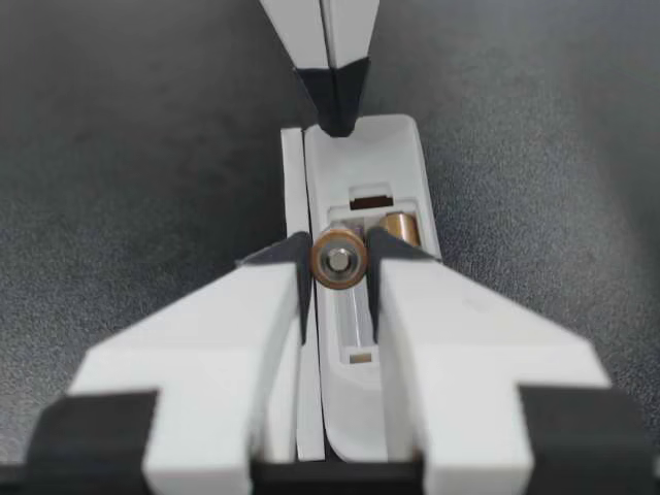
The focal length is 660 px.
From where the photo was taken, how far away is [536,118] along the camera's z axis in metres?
0.289

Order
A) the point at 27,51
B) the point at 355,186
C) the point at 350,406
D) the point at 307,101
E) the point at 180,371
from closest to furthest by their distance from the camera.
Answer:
the point at 180,371 → the point at 350,406 → the point at 355,186 → the point at 307,101 → the point at 27,51

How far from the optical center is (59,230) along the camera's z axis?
275mm

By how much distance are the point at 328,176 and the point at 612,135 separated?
12.7cm

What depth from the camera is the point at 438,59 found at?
315 mm

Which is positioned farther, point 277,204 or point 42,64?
point 42,64

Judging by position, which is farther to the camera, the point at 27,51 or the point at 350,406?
the point at 27,51

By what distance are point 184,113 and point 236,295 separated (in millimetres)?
238

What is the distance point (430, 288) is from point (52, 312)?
0.204 m

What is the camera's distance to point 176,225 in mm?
271

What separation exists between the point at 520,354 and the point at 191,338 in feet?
0.114

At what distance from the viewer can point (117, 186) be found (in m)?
0.286

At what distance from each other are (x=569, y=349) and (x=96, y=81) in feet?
1.014

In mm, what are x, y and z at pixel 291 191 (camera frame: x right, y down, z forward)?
(-15, -28, 276)

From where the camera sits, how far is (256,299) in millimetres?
86

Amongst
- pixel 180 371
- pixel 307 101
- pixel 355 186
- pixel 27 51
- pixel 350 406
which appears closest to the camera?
pixel 180 371

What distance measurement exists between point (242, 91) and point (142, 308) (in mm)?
121

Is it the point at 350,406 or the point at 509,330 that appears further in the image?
the point at 350,406

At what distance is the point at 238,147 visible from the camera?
29.3cm

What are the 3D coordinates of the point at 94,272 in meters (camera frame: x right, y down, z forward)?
(-0.092, 0.006, 0.261)

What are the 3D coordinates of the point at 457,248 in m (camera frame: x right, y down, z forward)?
(0.050, -0.003, 0.254)

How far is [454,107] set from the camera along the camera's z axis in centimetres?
29.6

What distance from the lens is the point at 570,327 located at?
0.231 metres
